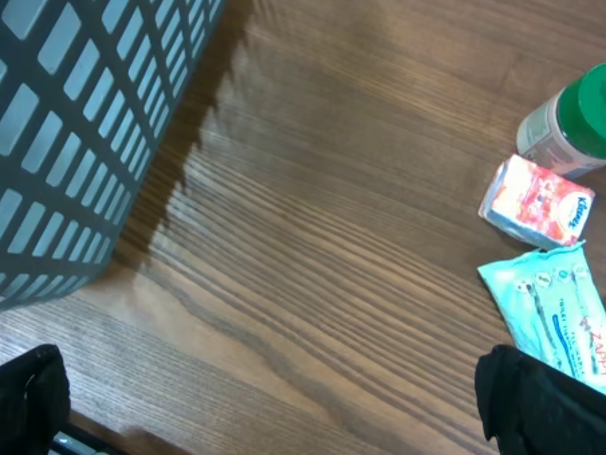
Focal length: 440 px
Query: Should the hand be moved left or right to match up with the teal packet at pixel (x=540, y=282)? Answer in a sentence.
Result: Compared with the jaws, the teal packet at pixel (x=540, y=282) is off to the right.
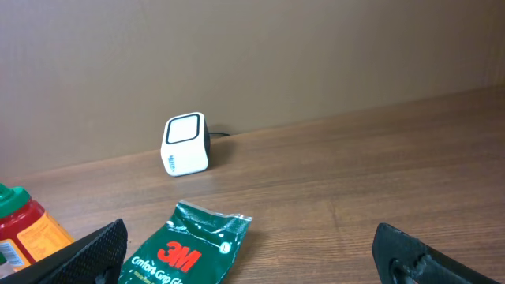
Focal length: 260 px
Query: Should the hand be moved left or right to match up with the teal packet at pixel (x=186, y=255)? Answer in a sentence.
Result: Compared with the jaws, the teal packet at pixel (x=186, y=255) is off to the left.
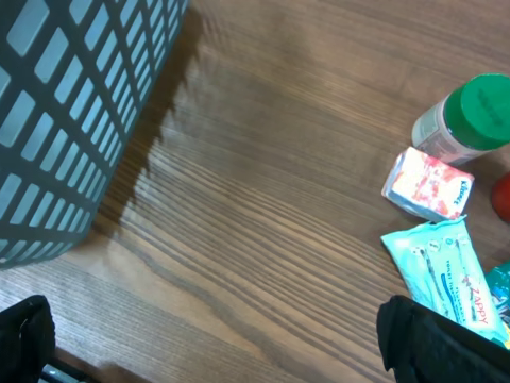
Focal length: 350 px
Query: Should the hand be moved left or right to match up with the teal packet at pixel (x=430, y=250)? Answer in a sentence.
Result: Compared with the jaws, the teal packet at pixel (x=430, y=250) is off to the right.
